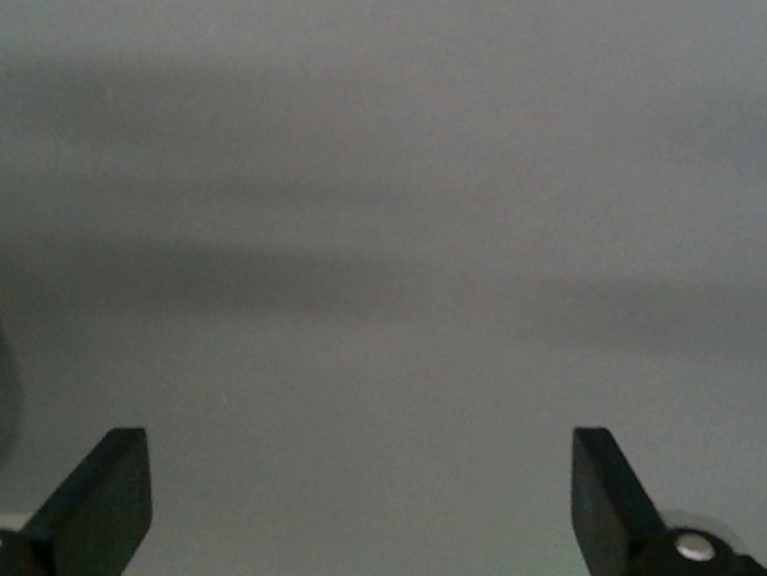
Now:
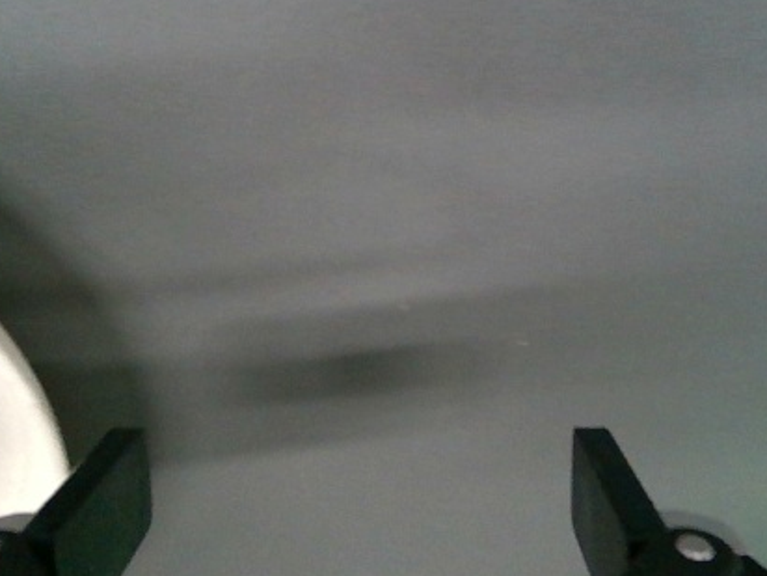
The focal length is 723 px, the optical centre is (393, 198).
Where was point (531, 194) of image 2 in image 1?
[221, 327]
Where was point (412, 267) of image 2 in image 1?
[159, 352]
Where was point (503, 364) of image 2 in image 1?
[211, 416]
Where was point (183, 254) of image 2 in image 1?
[41, 322]
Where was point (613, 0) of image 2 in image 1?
[257, 241]
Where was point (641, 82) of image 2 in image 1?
[276, 282]
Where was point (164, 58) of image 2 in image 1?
[38, 230]
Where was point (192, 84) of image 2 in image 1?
[50, 244]
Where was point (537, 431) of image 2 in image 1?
[234, 460]
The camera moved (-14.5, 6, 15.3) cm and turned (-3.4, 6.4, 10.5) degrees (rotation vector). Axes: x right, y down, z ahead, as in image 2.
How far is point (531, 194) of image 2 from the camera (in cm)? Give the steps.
In image 1: (221, 327)
Lens distortion: small
With the camera's turn undone = (221, 327) rotated by (3.4, -6.4, -10.5) degrees = (159, 324)
Disparity in x = 159 − 531 = -372 px
Pixels from centre = 159 − 393 = -234 px
Depth = (focal length × move right − pixels from centre × move ahead) / disparity = (723 × (-14.5) − (-234) × 15.3) / (-372) = (-10483.5 − (-3580.2)) / (-372) = -6903.3 / (-372) = 18.6 cm
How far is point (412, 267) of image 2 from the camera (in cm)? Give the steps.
In image 1: (159, 352)
Lens distortion: small
With the camera's turn undone = (159, 352) rotated by (3.4, -6.4, -10.5) degrees = (100, 362)
Disparity in x = 100 − 412 = -312 px
Pixels from centre = 100 − 393 = -293 px
Depth = (focal length × move right − pixels from centre × move ahead) / disparity = (723 × (-14.5) − (-293) × 15.3) / (-312) = (-10483.5 − (-4482.9)) / (-312) = -6000.6 / (-312) = 19.2 cm
